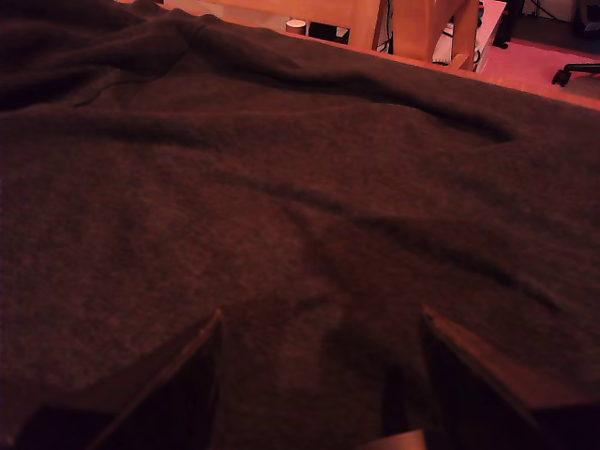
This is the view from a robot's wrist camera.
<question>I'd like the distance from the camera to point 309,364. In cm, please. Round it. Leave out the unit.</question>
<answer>16</answer>
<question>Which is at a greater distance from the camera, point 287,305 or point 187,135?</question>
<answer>point 187,135</answer>
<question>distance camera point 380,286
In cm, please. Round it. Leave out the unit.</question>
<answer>18</answer>
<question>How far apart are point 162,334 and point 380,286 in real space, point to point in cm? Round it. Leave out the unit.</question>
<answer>9</answer>
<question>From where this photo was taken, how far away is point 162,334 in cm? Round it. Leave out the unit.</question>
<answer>17</answer>
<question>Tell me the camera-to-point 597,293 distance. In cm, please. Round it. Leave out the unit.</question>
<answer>17</answer>
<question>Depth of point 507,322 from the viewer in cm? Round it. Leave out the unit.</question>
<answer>17</answer>
